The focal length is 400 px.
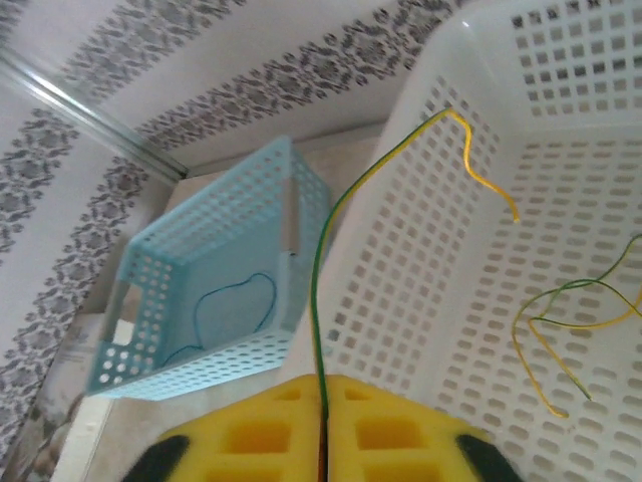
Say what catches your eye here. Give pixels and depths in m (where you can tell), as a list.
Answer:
- white basket (420,251): 0.265 m
- yellow wire (312,293)

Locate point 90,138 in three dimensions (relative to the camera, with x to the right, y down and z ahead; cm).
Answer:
(-40.1, -18.6, 68.0)

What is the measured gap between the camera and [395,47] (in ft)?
1.216

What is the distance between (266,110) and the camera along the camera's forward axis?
1.722 feet

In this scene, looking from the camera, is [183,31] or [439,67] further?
[183,31]

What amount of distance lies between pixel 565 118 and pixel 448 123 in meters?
0.091

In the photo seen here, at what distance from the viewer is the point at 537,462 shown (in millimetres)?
215

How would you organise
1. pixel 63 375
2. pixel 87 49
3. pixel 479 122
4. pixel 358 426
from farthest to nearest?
pixel 63 375, pixel 87 49, pixel 479 122, pixel 358 426

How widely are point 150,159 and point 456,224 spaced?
634 mm

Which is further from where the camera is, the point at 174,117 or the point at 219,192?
the point at 174,117

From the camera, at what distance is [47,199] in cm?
63.7

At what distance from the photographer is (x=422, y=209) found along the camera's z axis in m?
0.264

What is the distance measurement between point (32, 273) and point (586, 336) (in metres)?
0.732

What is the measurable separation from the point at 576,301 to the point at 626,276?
0.097ft

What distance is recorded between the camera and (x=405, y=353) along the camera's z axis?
0.262 meters

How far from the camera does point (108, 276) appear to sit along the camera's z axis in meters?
0.707

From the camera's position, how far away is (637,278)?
22.2cm

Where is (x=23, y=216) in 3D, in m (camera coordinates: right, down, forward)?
(-0.468, -0.045, 0.614)
